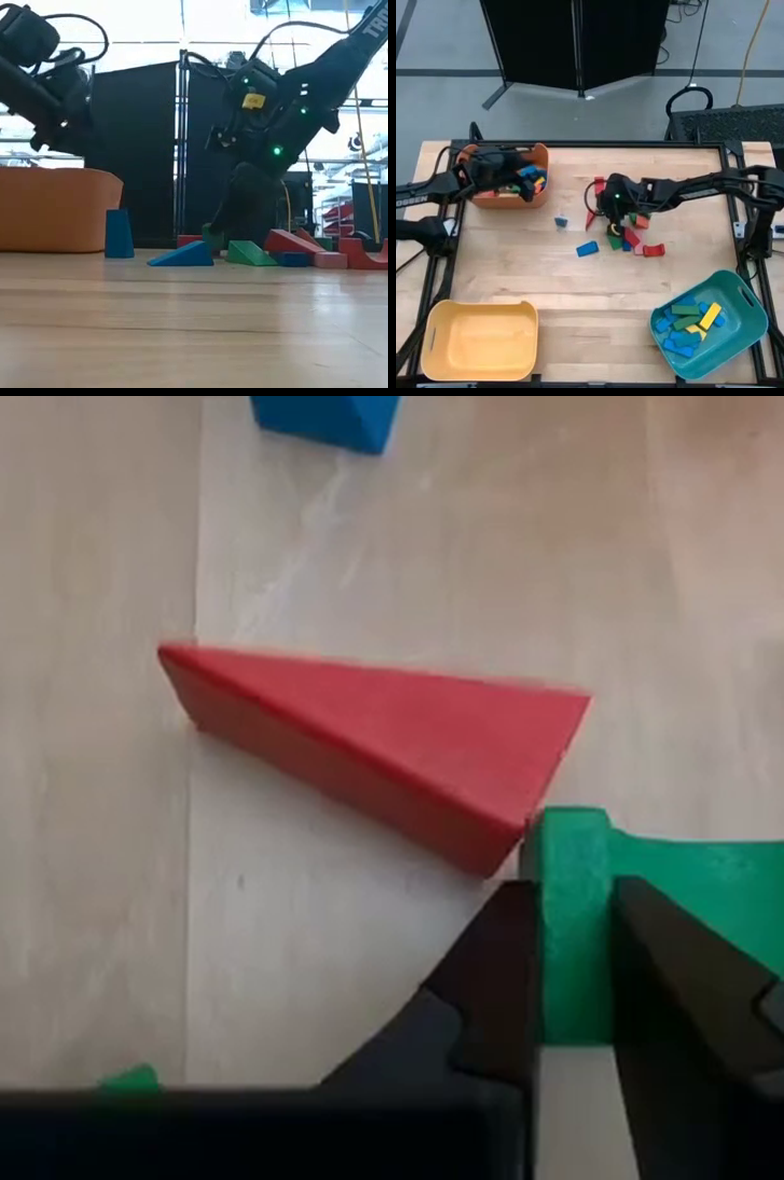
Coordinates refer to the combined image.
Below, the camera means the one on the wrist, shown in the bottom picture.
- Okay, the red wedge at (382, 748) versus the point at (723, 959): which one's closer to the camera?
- the point at (723, 959)
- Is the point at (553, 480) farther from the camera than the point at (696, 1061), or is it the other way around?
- the point at (553, 480)
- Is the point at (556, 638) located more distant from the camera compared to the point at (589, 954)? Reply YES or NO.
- YES
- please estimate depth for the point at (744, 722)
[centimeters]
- roughly 15.2 centimetres
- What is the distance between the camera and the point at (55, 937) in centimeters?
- roughly 13.7 centimetres
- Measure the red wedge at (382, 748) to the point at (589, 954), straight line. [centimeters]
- roughly 4.2 centimetres
